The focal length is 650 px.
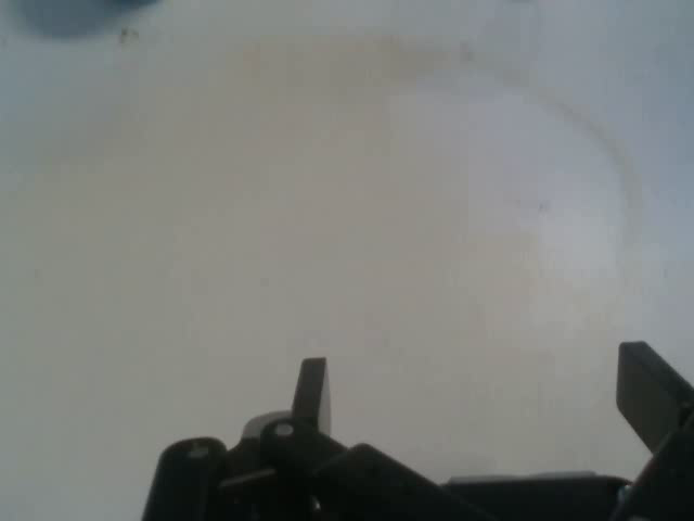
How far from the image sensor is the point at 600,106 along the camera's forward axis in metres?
0.343

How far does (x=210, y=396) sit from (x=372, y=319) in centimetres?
8.5

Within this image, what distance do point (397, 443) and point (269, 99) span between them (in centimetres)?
18.9

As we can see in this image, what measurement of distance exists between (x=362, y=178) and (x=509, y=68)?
99 mm

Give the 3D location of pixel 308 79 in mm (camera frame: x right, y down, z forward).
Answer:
(-21, -97, 354)

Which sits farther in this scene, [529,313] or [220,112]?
[220,112]

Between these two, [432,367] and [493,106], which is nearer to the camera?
[432,367]

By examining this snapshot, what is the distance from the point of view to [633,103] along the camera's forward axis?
344 millimetres

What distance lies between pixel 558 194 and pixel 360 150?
0.103m

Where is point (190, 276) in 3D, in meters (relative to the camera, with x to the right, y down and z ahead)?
(-0.079, 0.008, 0.327)

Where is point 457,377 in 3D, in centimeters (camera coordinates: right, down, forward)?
(5.1, 5.5, 31.0)

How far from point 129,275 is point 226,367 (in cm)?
6.8

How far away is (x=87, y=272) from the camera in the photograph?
1.077ft

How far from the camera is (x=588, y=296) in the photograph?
318 mm

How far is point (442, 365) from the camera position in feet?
1.021

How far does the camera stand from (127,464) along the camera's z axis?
30.4 centimetres

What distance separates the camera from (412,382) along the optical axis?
1.015 feet

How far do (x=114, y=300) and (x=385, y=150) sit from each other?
15.6cm

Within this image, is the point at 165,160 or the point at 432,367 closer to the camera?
the point at 432,367

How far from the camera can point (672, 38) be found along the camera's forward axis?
0.354 meters

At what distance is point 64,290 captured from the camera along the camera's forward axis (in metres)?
0.326
